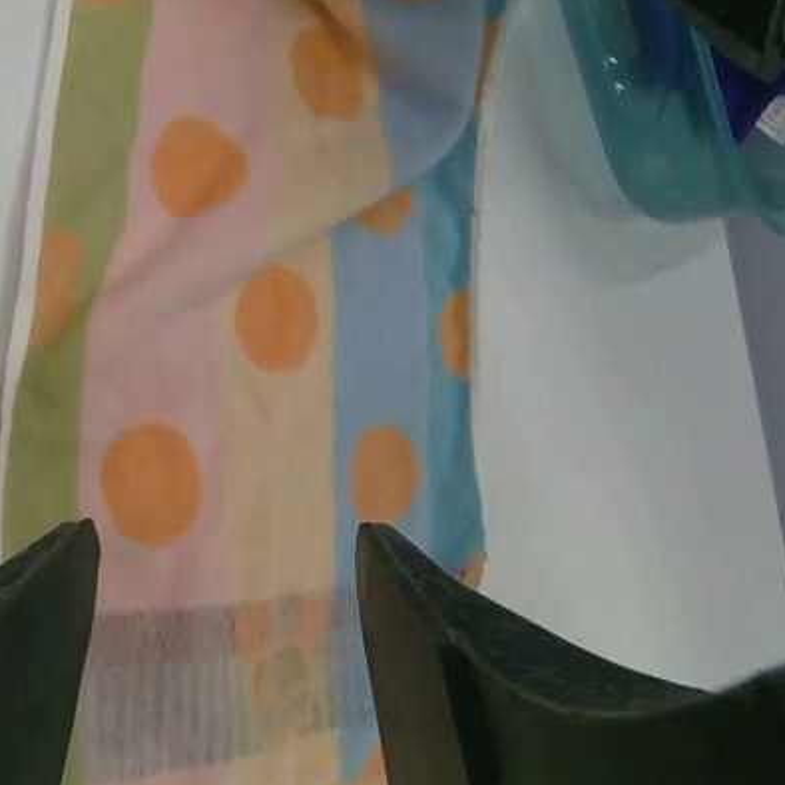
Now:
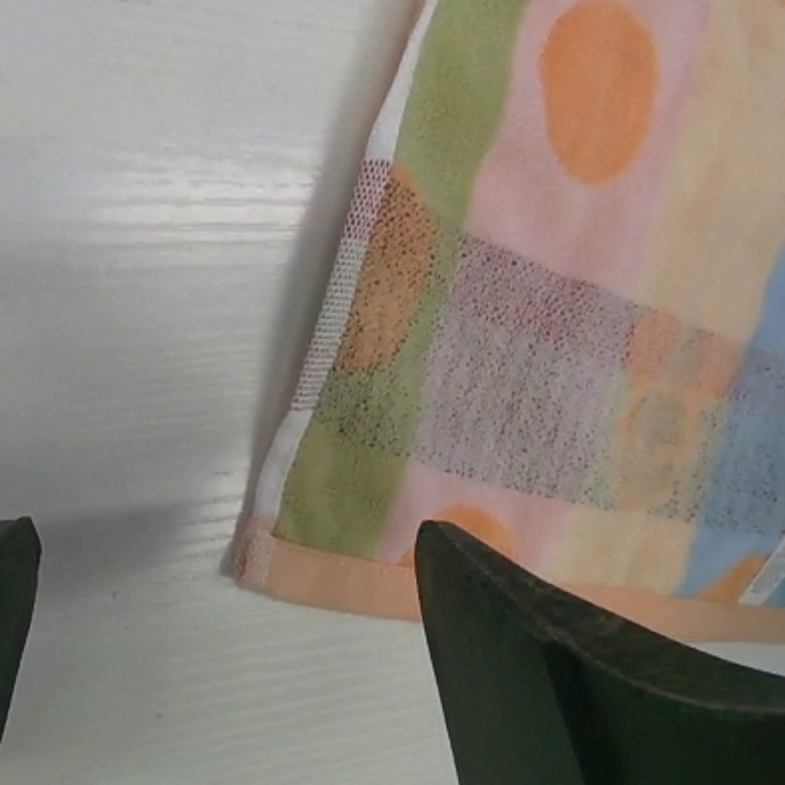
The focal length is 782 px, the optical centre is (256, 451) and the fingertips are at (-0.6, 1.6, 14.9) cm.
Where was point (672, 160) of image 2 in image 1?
[226, 501]
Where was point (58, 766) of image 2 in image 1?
out of view
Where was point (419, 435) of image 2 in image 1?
[87, 767]
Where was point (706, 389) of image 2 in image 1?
[314, 631]
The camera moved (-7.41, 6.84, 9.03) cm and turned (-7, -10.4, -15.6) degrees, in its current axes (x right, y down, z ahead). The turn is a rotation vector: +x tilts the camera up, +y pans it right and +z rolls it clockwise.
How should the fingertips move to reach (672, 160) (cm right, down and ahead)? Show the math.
In image 1: (226, 501)
Lens distortion: small
With the camera's turn undone = (226, 501) rotated by (7, 10.4, 15.6) degrees = (368, 416)
Shift in x = 368 − 672 = -304 px
Pixels from centre = 368 − 256 = 112 px
Depth = (focal length × move right − pixels from centre × move ahead) / shift = (782 × (-7.41) − 112 × 9.03) / (-304) = (-5794.62 − 1011.36) / (-304) = -6805.98 / (-304) = 22.4 cm
Right of the camera ≈ 12.1 cm
Down from the camera ≈ -8.4 cm
From the fingertips = (right, down, depth) − fingertips = (12.1, -8.4, 22.4) − (-0.6, 1.6, 14.9) = (12.7, -10.0, 7.5) cm
Is that point where the fingertips would close? no
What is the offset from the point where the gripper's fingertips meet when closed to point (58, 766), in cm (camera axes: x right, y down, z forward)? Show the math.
In image 1: out of view, so can't triangulate
Estimated depth ≈ 18.0 cm
Right of the camera = (x − centre x) × depth / focal length = (58 − 256) × 18.0 / 782 = -4.6 cm
Down from the camera = (y − centre y) × depth / focal length = (766 − 451) × 18.0 / 782 = 7.3 cm
From the fingertips = (right, down, depth) − fingertips = (-4.6, 7.3, 18.0) − (-0.6, 1.6, 14.9) = (-4.0, 5.7, 3.1) cm
Is that point where the fingertips would close? no
